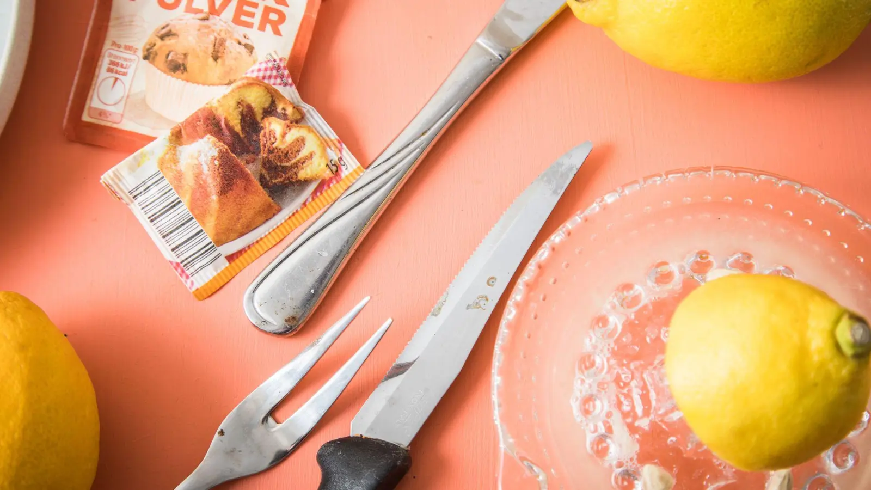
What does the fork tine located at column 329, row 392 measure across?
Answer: 0.5 centimetres.
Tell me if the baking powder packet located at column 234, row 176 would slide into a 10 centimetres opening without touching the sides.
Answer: Yep.
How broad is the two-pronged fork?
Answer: 1.9 centimetres.
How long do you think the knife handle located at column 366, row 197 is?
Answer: 11.1 centimetres.
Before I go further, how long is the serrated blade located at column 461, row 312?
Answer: 10.0 centimetres.
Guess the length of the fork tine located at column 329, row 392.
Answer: 4.4 centimetres.
